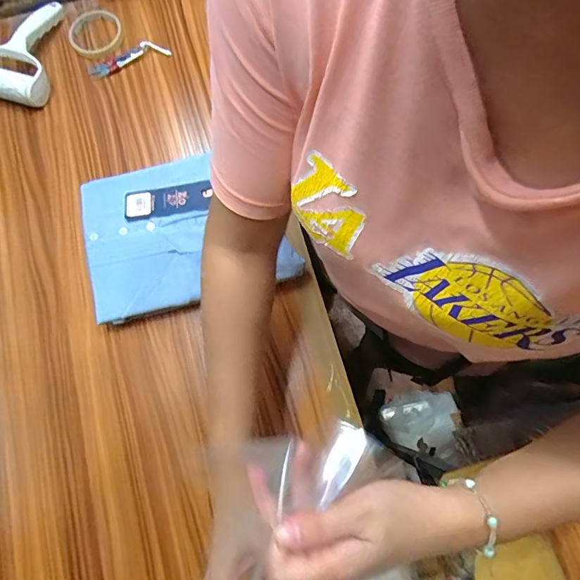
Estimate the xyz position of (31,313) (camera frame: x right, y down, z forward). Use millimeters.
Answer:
(-359, 33, 556)

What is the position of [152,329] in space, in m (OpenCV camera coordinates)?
(-0.186, 0.053, 0.540)

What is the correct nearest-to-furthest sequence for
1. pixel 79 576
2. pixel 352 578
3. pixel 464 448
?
pixel 352 578 < pixel 79 576 < pixel 464 448

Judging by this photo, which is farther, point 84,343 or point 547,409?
point 547,409

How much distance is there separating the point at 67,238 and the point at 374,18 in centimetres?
54.3

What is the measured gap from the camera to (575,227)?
0.613 ft

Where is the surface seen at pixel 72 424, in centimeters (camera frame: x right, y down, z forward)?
(-27.8, 17.1, 51.2)

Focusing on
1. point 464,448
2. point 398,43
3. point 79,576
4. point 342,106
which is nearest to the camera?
point 398,43

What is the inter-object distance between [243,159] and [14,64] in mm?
634

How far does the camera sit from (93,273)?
20.62 inches

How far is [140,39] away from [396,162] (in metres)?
0.640

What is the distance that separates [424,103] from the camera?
19.5cm

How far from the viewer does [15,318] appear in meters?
0.555

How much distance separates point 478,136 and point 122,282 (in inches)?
17.96

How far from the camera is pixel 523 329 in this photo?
232mm

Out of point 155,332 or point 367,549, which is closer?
point 367,549

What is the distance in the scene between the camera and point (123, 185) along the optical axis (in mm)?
562

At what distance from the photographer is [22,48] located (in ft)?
2.073

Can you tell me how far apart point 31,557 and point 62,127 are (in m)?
0.598

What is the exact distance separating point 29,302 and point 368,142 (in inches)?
21.30

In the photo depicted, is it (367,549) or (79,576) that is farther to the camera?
(79,576)

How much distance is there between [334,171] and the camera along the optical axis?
24.2cm

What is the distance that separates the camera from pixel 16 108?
2.114 feet
